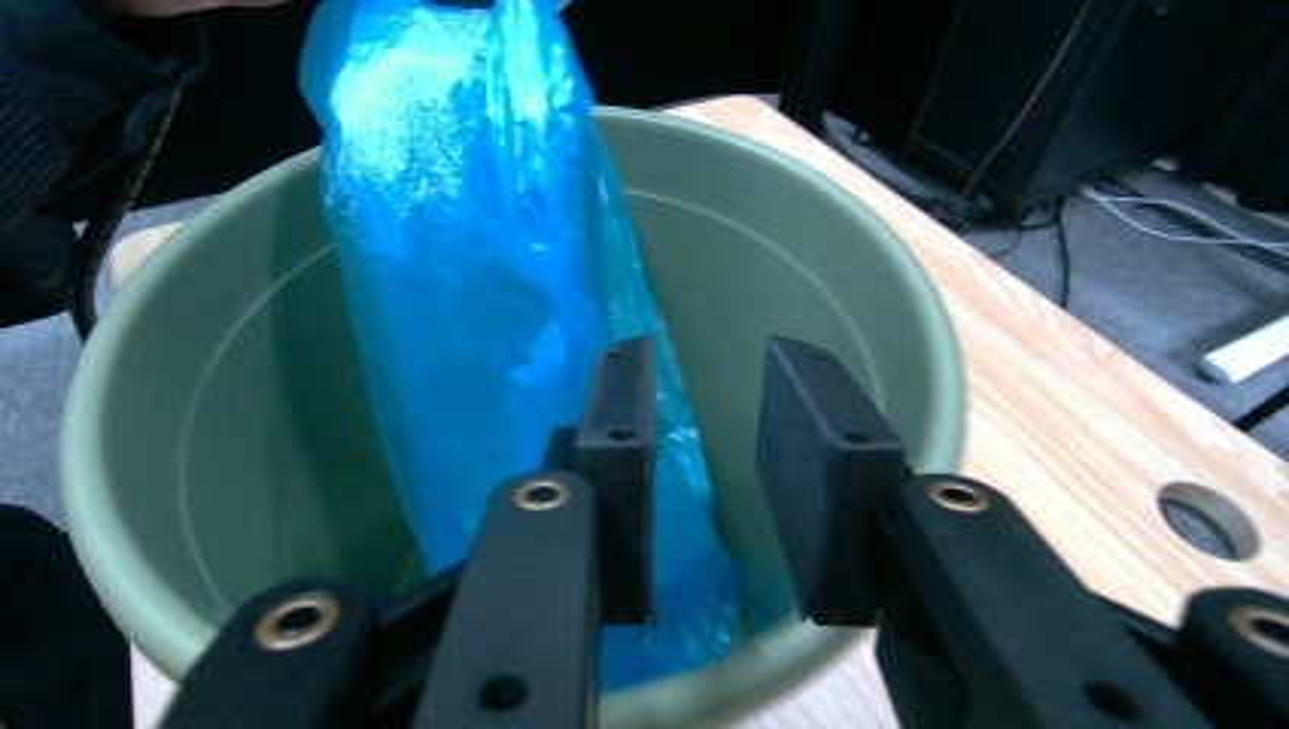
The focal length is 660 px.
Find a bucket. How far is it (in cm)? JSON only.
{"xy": [895, 305], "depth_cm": 19.0}
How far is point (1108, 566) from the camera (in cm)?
34.4
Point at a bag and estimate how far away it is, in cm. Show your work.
Location: (469, 259)
Opposite edges: (366, 375), (649, 294)
Size in the image = √((649 − 366)² + (375 − 294)²) = 294 px
Actual size ≈ 8.1 cm
Depth = focal length × actual size / size in the image = 660 × 8.1 / 294 = 18.2 cm
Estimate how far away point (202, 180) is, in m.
1.25
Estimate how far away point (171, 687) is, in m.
0.28
